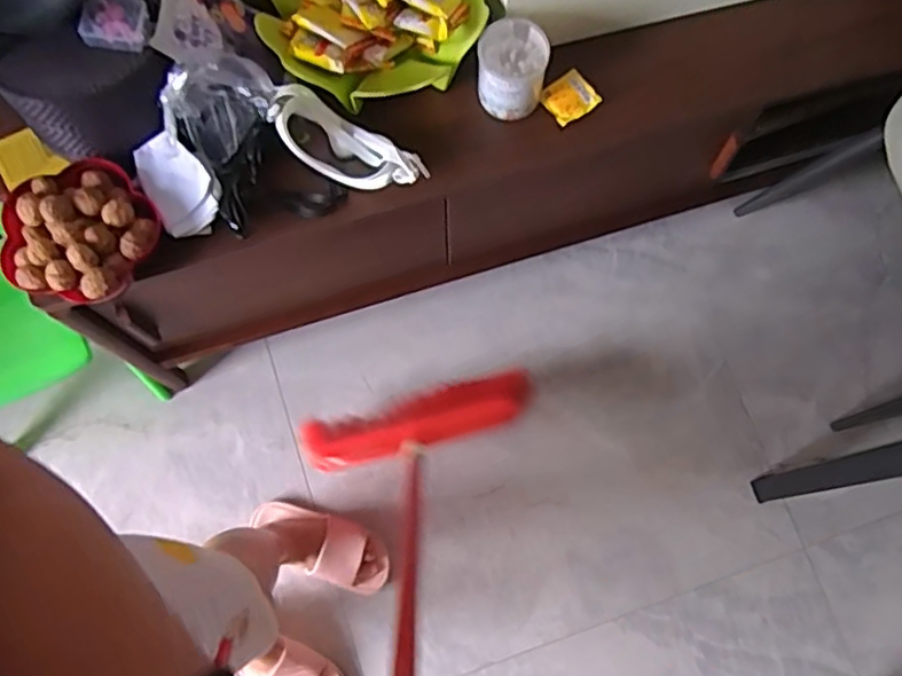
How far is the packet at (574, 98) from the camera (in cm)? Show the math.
Endpoints: (550, 116), (589, 83)
Actual size ≈ 7.1 cm
Size in pixels = sqrt((589 - 550)^2 + (116 - 83)^2) = 51 px
Focal length ≈ 680 px
Distance from the camera = focal length * actual size / size in pixels = 680 * 7.1 / 51 = 94.7 cm
